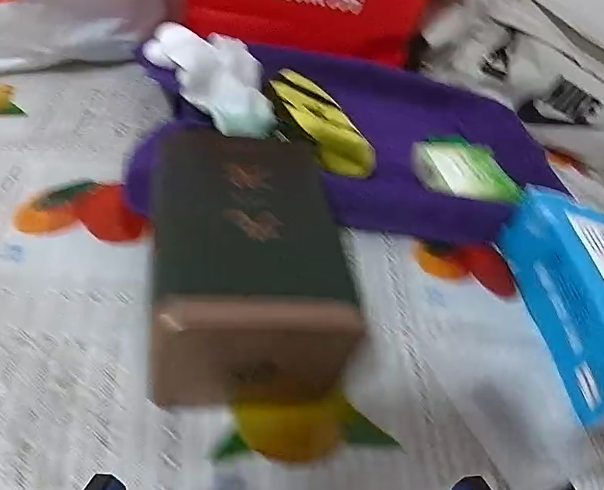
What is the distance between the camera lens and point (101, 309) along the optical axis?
21.5 centimetres

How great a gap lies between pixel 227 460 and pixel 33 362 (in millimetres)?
99

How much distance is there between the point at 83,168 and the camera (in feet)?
0.94

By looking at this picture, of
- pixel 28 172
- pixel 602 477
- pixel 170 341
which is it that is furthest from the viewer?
pixel 28 172

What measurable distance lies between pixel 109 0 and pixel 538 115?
45.7cm

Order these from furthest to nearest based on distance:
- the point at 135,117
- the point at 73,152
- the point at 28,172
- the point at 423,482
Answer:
the point at 135,117 → the point at 73,152 → the point at 28,172 → the point at 423,482

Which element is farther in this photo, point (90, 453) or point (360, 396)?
point (360, 396)

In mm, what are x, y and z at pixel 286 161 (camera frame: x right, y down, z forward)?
(-7, -41, 231)

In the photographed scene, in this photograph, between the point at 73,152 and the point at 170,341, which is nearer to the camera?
the point at 170,341

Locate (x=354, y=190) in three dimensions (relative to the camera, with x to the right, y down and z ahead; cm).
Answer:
(3.1, -3.2, 28.1)

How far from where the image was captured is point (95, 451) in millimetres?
166

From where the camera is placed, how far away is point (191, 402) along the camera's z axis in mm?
187

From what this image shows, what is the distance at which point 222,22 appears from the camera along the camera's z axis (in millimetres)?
435

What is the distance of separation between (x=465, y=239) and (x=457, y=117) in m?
0.21

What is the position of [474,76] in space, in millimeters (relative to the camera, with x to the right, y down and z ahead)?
(186, -193, 483)

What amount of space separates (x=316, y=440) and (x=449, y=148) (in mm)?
256

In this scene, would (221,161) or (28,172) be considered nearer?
(221,161)

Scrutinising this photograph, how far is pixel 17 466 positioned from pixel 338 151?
25.1cm

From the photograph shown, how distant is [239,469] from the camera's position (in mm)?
177

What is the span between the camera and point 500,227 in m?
0.33

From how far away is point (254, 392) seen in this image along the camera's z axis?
7.44 inches

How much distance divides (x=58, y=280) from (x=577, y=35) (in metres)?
0.58

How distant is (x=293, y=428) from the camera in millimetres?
197
